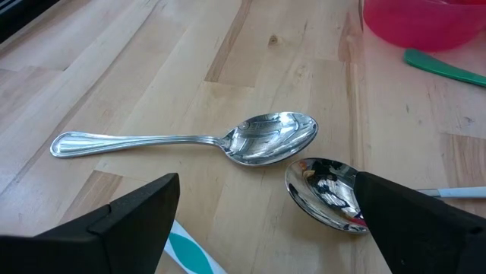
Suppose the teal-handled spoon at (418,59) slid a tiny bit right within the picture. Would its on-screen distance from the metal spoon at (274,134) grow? Yes.
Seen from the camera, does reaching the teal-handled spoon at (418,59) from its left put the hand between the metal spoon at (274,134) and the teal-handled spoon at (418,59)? Yes.
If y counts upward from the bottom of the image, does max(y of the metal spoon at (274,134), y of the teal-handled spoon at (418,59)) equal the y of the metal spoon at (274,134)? No.
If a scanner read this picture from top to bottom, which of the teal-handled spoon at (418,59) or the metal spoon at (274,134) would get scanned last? The metal spoon.
